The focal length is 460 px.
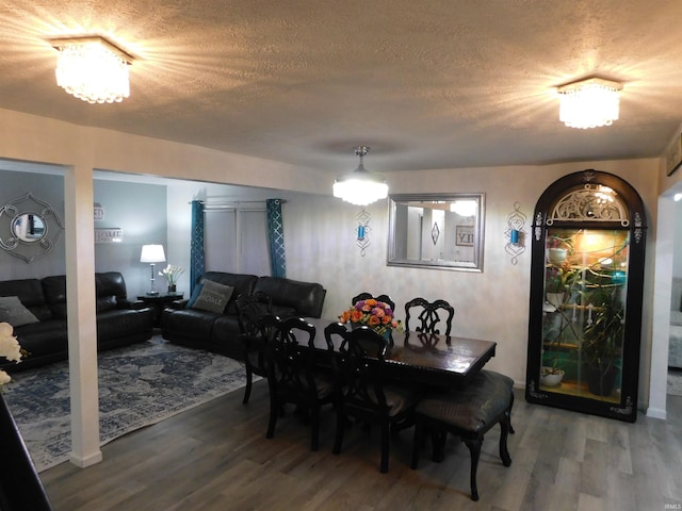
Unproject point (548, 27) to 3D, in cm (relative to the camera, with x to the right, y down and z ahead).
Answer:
(65, -72, 143)

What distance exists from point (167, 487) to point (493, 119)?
3.07 meters

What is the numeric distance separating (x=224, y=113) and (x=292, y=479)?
7.85 feet

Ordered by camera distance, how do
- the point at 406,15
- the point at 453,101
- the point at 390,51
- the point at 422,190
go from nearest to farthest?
the point at 406,15, the point at 390,51, the point at 453,101, the point at 422,190

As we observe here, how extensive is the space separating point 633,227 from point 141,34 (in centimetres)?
406

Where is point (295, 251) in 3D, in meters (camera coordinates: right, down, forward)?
(-0.63, -0.05, 6.37)

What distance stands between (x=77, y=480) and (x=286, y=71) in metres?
2.90

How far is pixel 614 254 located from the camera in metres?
4.19

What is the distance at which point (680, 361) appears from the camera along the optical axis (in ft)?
17.7

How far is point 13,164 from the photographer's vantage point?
18.0 feet

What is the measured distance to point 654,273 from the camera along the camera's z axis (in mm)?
4055

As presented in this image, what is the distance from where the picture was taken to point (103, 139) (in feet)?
10.3

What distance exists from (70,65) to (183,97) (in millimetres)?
743

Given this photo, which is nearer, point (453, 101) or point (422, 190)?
point (453, 101)

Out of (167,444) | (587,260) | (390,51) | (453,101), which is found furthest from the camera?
(587,260)

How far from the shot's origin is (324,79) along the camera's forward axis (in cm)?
198

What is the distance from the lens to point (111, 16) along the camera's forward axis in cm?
140

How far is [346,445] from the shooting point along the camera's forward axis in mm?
3562

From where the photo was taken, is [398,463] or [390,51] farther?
[398,463]

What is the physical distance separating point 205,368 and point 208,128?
3.19 metres

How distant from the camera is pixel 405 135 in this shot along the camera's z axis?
3168 mm

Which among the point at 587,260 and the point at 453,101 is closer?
the point at 453,101

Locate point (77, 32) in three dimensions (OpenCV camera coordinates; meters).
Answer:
(-0.88, -0.75, 1.53)
